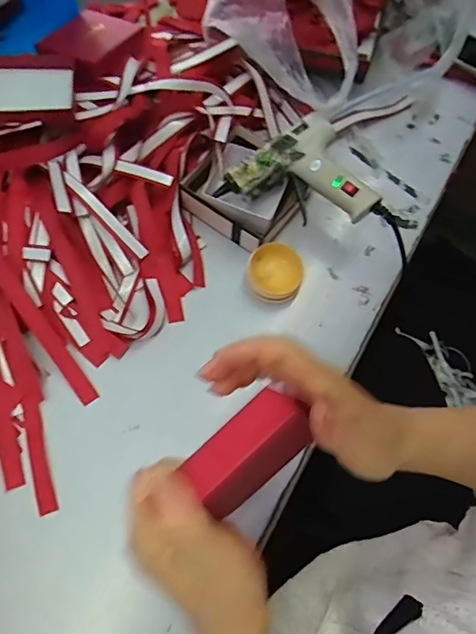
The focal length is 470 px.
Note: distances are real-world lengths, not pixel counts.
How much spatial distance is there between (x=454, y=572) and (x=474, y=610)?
7.4 centimetres

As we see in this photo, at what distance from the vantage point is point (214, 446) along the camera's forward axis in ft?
0.81

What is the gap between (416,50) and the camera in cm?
54.1

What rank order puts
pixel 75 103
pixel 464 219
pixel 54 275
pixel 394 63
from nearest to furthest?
pixel 54 275
pixel 75 103
pixel 394 63
pixel 464 219

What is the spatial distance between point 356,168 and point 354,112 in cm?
6.9

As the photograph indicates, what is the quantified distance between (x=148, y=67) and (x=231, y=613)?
530mm

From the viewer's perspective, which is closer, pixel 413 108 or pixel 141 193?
pixel 141 193

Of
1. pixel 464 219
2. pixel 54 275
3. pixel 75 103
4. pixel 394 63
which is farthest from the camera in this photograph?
pixel 464 219

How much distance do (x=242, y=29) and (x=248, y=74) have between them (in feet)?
0.22

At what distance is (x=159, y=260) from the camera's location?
18.33 inches

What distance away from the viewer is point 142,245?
460 mm

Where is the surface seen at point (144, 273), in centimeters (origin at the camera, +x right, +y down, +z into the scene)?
(-9.2, -4.2, 46.4)

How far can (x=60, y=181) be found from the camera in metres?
0.44

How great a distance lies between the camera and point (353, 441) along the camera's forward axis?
24.4 centimetres

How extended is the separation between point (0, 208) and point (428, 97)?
48.8 centimetres

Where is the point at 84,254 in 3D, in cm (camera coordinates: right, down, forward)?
(-14.5, -5.9, 44.8)

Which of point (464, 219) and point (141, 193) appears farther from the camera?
point (464, 219)

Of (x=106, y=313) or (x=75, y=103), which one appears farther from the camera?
(x=75, y=103)

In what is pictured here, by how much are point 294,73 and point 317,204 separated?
4.96 inches

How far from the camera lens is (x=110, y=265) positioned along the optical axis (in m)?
0.46

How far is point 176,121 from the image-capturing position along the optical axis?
48.3cm

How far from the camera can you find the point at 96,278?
442 mm

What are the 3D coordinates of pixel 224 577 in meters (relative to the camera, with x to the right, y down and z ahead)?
(-0.007, 0.130, 0.237)
